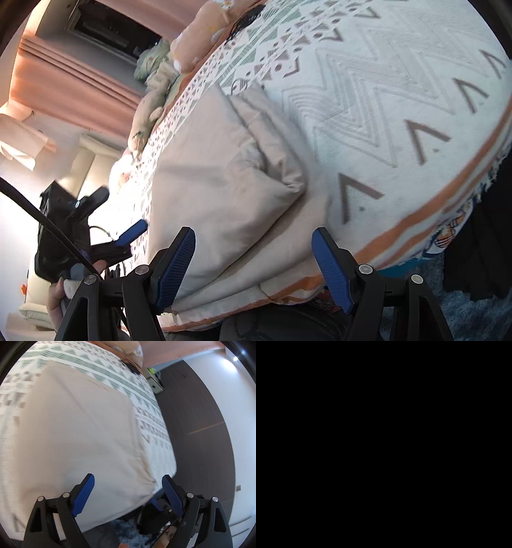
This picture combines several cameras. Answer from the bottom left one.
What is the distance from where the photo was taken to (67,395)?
0.544ft

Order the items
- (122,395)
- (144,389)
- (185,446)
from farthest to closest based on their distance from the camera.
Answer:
(185,446) > (144,389) > (122,395)

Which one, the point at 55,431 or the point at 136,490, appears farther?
the point at 136,490

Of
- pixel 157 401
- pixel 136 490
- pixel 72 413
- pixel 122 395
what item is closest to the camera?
pixel 72 413

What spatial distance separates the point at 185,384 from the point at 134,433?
1.549m

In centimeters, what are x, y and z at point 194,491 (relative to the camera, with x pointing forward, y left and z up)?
(105.9, -94.1, -60.1)

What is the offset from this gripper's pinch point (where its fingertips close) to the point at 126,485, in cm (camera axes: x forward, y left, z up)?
(9.2, 0.3, -5.2)

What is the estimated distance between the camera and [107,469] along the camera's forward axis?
0.199 m

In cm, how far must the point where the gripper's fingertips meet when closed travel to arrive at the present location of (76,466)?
8.9

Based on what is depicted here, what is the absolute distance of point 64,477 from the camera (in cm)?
13.0

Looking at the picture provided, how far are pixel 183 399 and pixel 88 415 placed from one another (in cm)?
150.2

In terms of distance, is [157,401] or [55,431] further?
[157,401]

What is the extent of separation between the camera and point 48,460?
0.381 feet

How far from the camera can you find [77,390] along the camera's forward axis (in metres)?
0.186

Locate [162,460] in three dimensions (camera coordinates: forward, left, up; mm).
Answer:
(409, -151, -51)

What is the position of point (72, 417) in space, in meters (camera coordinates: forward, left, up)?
(0.168, 0.109, 0.063)

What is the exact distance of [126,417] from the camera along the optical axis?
0.301 meters

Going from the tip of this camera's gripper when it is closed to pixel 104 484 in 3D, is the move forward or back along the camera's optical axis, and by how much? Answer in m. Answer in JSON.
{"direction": "forward", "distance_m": 0.052}

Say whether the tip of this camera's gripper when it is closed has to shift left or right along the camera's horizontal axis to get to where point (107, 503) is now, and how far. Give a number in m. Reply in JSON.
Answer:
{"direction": "left", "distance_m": 0.037}

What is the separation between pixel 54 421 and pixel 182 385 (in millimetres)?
1711

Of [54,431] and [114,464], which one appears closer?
[54,431]

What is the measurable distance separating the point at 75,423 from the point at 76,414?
0.022 meters

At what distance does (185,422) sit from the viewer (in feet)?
3.842

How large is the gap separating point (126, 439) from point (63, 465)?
7.05 inches

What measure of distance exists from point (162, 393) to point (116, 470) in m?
1.639

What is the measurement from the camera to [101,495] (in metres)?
0.165

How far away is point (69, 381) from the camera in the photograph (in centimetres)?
16.9
